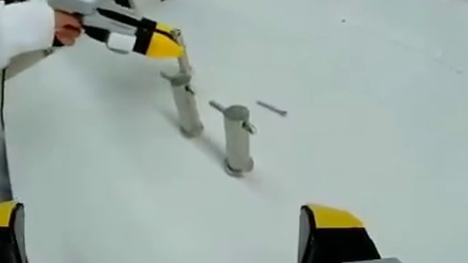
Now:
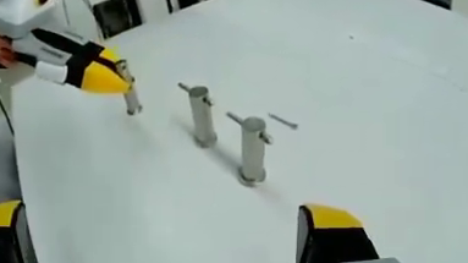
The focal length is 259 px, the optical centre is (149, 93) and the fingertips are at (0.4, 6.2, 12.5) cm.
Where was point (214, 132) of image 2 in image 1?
[200, 122]
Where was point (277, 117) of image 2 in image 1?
[265, 104]
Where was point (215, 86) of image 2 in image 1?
[202, 73]
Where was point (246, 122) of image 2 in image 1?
[228, 111]
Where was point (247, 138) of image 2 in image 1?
[230, 128]
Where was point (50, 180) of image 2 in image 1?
[39, 174]
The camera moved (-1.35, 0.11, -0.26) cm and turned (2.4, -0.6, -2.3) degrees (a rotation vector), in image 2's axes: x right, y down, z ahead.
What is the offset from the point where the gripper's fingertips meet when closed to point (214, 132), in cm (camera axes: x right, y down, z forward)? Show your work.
In image 1: (200, 122)
Lens distortion: too large to triangulate
Depth: about 26.5 cm
Right of the camera: about 6.9 cm
Down from the camera: about 4.2 cm
Offset = (right, down, depth) - fingertips = (6.9, 4.2, 26.5) - (0.4, 6.2, 12.5) = (6.5, -2.0, 14.0) cm
Between the fingers? no
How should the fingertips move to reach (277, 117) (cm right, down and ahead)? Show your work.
In image 1: (265, 104)
Lens distortion: too large to triangulate
Depth: about 27.0 cm
Right of the camera: about 14.6 cm
Down from the camera: about 2.8 cm
Offset = (right, down, depth) - fingertips = (14.6, 2.8, 27.0) - (0.4, 6.2, 12.5) = (14.2, -3.4, 14.5) cm
Between the fingers? no
